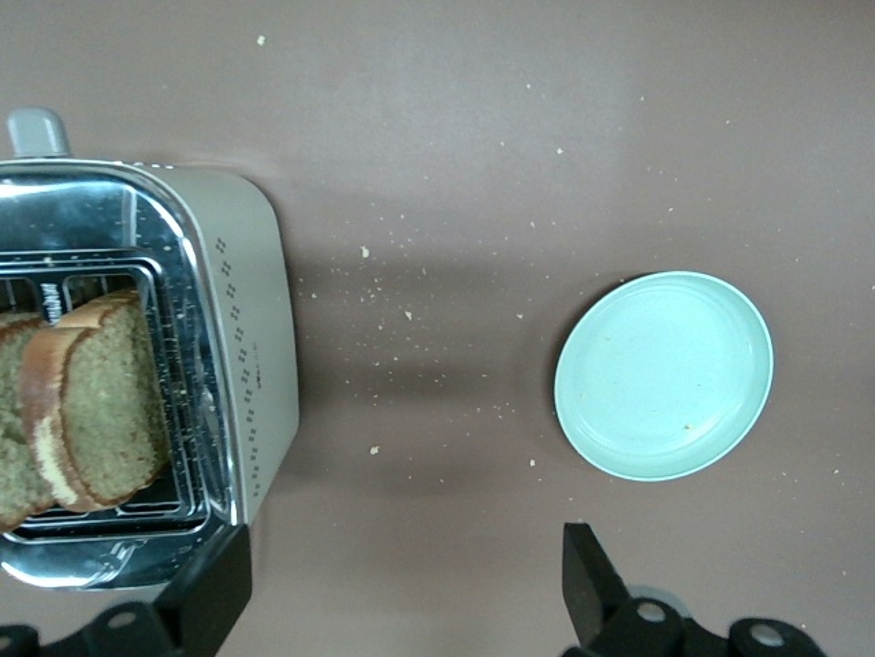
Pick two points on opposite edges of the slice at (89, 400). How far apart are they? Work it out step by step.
True size ≈ 10.1 cm
Endpoints: (72, 311), (111, 506)
Size in the image = √((111 - 72)² + (506 - 311)²) = 199 px
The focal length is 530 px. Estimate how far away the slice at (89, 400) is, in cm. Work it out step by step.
Depth = focal length × true size / size in the image = 530 × 10.1 / 199 = 26.9 cm
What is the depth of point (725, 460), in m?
0.52
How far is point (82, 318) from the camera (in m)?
0.26
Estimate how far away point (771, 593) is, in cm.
57.1
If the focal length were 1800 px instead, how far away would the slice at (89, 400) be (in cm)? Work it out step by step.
Depth = focal length × true size / size in the image = 1800 × 10.1 / 199 = 91.4 cm
